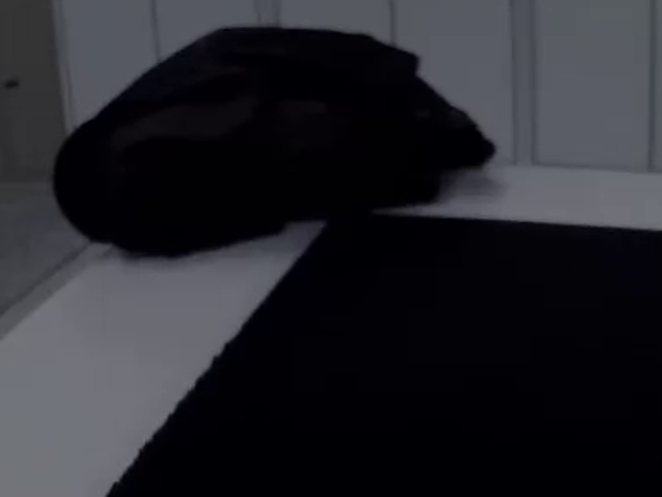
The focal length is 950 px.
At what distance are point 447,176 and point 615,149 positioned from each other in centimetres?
246.3

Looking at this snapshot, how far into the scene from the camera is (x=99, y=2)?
3612 millimetres

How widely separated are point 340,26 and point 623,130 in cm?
112.0

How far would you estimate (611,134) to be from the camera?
3348mm

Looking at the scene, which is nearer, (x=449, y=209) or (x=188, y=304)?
(x=188, y=304)

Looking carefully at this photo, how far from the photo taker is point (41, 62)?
3.783 m

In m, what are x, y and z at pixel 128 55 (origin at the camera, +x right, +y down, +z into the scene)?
(-0.821, -0.794, 3.669)

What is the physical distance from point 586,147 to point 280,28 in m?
2.530

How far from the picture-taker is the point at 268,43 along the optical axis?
102.0cm

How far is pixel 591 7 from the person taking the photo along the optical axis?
10.401ft

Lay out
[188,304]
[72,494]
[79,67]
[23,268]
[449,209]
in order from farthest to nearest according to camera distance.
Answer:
[79,67] → [23,268] → [449,209] → [188,304] → [72,494]

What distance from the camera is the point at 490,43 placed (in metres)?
3.319

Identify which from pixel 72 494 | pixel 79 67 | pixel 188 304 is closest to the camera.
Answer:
pixel 72 494

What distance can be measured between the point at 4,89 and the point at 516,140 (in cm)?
218.8

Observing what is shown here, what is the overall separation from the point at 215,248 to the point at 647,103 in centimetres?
273.7

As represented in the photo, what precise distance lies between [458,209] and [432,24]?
2.506 m

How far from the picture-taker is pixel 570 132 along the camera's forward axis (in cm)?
338.7

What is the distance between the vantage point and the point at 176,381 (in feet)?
2.093

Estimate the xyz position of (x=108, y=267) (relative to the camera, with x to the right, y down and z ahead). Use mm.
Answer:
(-211, 16, 870)

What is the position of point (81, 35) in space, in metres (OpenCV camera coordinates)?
(-1.037, -0.901, 3.684)

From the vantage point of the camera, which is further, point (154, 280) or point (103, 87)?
point (103, 87)

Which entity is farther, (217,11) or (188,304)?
(217,11)

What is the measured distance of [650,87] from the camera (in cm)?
323.2
